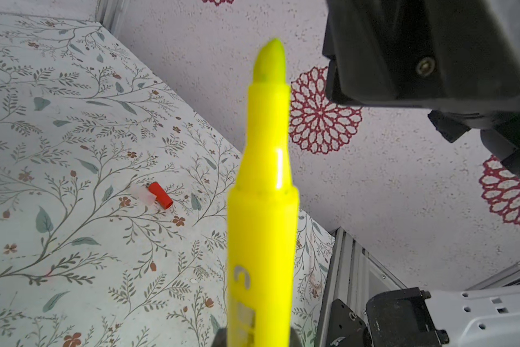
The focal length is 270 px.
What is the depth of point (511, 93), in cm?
7.5
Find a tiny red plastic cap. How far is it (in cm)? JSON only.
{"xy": [155, 187], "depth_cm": 39.3}
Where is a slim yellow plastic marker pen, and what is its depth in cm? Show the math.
Pixel: (263, 201)
Edges: (228, 236), (296, 236)
Apparent span = 296 − 228 = 68 px
True span ≈ 1.4 cm
Depth = focal length × true span ÷ apparent span = 270 × 1.4 ÷ 68 = 5.6 cm
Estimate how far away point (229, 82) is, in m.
0.632
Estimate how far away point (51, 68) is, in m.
0.446
